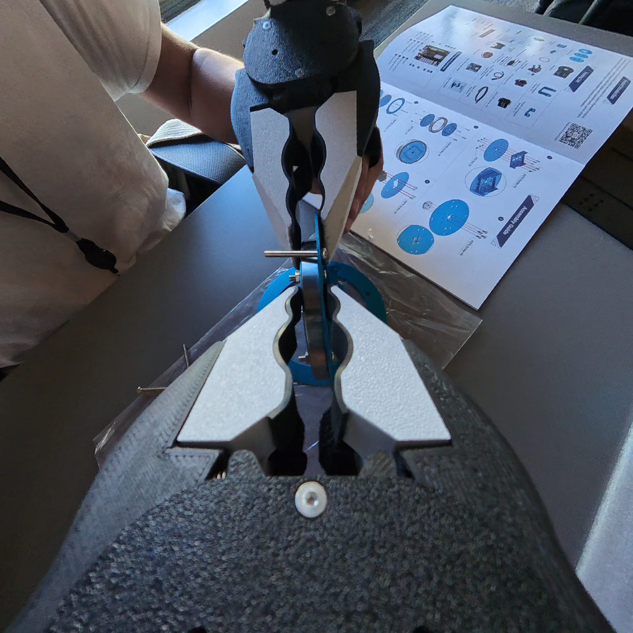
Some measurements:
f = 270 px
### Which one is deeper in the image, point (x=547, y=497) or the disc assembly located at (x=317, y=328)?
Point (x=547, y=497)

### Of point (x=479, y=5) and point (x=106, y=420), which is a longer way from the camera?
Point (x=479, y=5)

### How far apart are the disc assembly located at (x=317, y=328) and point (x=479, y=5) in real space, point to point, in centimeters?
59.5 centimeters

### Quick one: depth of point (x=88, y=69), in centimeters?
27.1 centimeters

